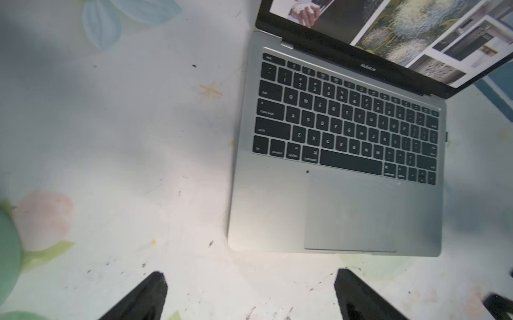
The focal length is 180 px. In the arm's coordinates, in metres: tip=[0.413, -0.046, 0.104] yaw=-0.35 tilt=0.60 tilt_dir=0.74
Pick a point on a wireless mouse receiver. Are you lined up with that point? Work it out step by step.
Wireless mouse receiver: pixel (446, 136)
Where the gripper would land if lowered straight down: (223, 229)
Error right in the image ≈ 0.341 m
Error up in the image ≈ 0.111 m
Image right, in the arm's axes = (cos(yaw), sin(yaw)) = (cos(-0.35), sin(-0.35)) = (0.939, -0.343)
Image up, in the arm's axes = (-sin(yaw), cos(yaw)) = (0.343, 0.939)
Move = error right × image right + error up × image up = 0.341 × (0.939, -0.343) + 0.111 × (0.343, 0.939) = (0.358, -0.013) m
Goal = tip + move = (0.413, -0.046) + (0.358, -0.013) = (0.771, -0.059) m
Distance to move = √(0.358² + (-0.013)²) = 0.358 m
Lined up (within 0.02 m)? 0.358 ≥ 0.02, so no
